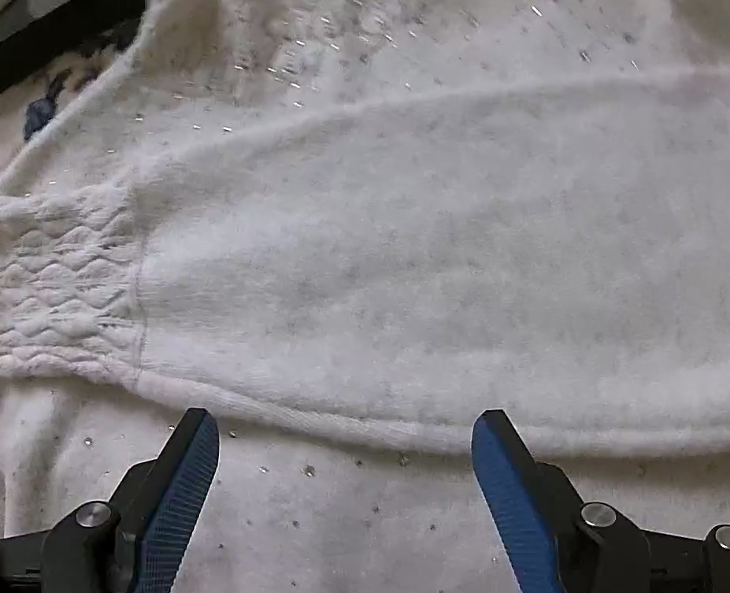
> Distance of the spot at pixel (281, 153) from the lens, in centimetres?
20 centimetres from the camera.
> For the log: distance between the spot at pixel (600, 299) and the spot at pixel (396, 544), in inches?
They're about 5 inches apart.
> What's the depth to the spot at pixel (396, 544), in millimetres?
I'd say 165 millimetres.
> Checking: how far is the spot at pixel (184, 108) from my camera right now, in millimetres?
That's 224 millimetres.
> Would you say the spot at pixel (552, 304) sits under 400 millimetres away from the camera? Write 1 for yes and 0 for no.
1
